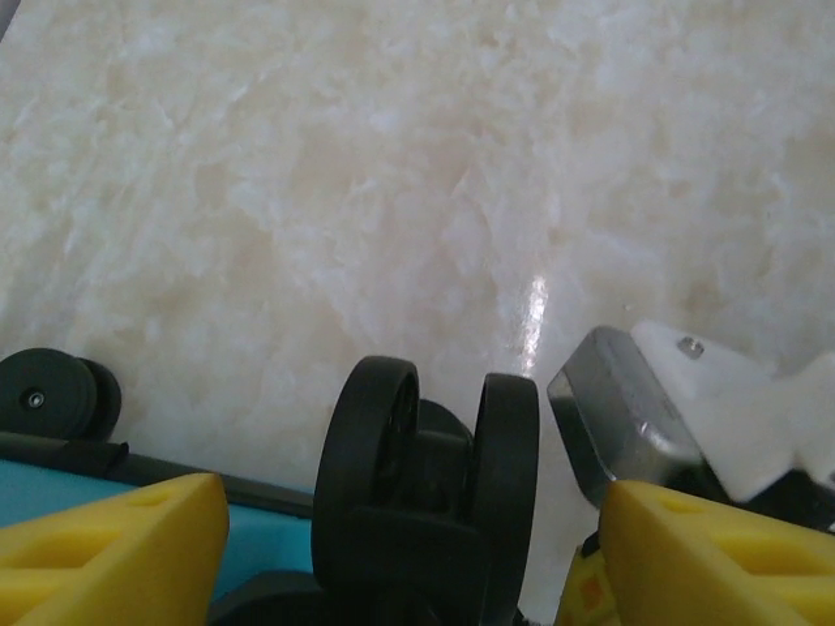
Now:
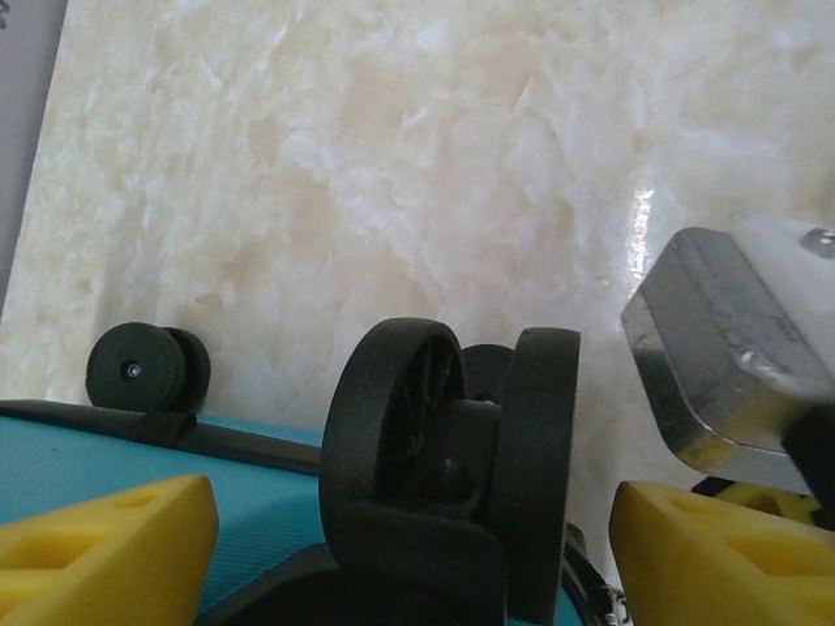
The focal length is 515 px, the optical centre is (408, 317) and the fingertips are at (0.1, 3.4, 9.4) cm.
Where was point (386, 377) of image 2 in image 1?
[381, 402]
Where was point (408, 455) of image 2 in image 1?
[387, 475]
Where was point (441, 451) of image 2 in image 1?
[419, 471]
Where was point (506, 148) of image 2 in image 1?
[443, 225]
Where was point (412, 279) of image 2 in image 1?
[346, 333]
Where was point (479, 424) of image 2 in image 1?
[448, 451]
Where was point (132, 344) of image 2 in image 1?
[39, 371]
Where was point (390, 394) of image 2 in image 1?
[386, 417]
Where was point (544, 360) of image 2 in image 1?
[514, 397]
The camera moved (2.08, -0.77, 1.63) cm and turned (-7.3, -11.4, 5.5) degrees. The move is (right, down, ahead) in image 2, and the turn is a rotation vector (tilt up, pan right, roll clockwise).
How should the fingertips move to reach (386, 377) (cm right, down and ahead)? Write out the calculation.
Match in image 1: (381, 402)
Lens distortion: small
With the camera's turn undone = (381, 402) rotated by (7.3, 11.4, -5.5) degrees = (489, 333)
Shift in x = 489 - 386 = 103 px
Pixels from centre = 489 - 408 = 81 px
Depth = (focal length · move right - pixels from centre · move ahead) / shift = (515 · 2.08 - 81 · 1.63) / 103 = (1071.2 - 132.03) / 103 = 939.17 / 103 = 9.1 cm
Right of the camera = (x - centre x) · depth / focal length = (386 - 408) · 9.1 / 515 = -0.4 cm
Down from the camera = (y - centre y) · depth / focal length = (377 - 317) · 9.1 / 515 = 1.1 cm
Offset = (right, down, depth) - fingertips = (-0.4, 1.1, 9.1) - (0.1, 3.4, 9.4) = (-0.5, -2.3, -0.3) cm
Is that point where the fingertips would close? no
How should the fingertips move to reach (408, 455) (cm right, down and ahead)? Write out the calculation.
Match in image 1: (387, 475)
Lens distortion: small
With the camera's turn undone = (387, 475) rotated by (7.3, 11.4, -5.5) degrees = (501, 404)
Shift in x = 501 - 408 = 93 px
Pixels from centre = 501 - 408 = 93 px
Depth = (focal length · move right - pixels from centre · move ahead) / shift = (515 · 2.08 - 93 · 1.63) / 93 = (1071.2 - 151.59) / 93 = 919.61 / 93 = 9.9 cm
Right of the camera = (x - centre x) · depth / focal length = (408 - 408) · 9.9 / 515 = 0.0 cm
Down from the camera = (y - centre y) · depth / focal length = (455 - 317) · 9.9 / 515 = 2.7 cm
Offset = (right, down, depth) - fingertips = (0.0, 2.7, 9.9) - (0.1, 3.4, 9.4) = (-0.1, -0.7, 0.5) cm
Is that point where the fingertips would close? maybe
